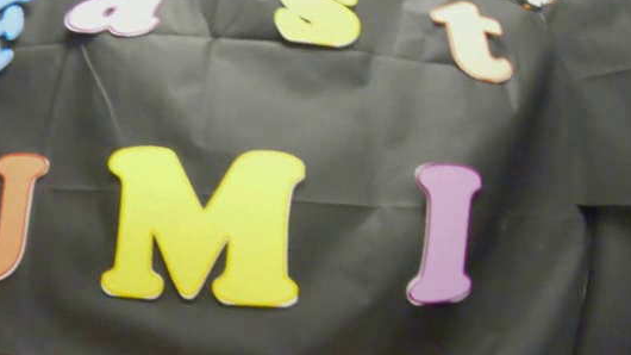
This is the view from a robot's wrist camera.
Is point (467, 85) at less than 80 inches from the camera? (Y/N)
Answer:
Y
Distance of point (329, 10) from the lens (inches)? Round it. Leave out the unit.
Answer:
33
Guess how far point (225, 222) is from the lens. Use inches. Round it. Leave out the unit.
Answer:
25
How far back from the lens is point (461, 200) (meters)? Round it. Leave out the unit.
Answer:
0.75
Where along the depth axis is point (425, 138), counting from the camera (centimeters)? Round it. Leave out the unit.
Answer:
78
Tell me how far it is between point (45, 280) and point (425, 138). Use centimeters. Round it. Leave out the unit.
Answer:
81
